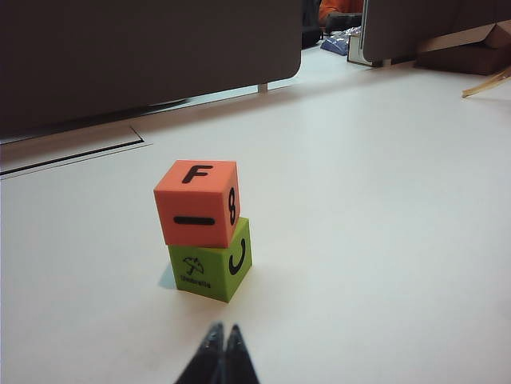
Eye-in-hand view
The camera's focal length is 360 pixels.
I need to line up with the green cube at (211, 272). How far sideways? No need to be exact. Left 3 centimeters.
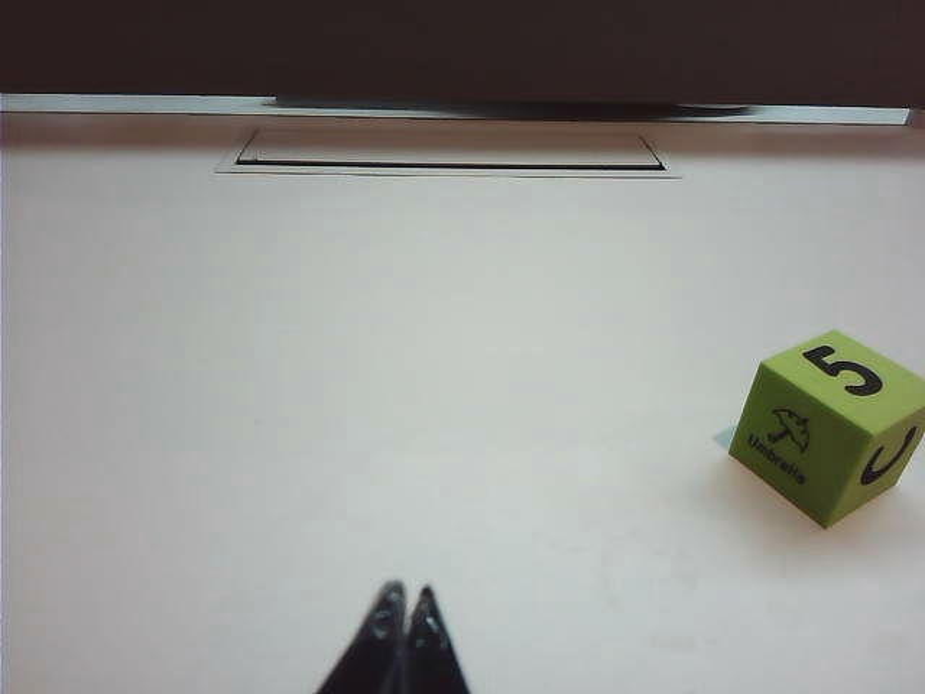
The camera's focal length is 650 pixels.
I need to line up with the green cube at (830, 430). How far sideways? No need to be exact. Right 14 centimeters.
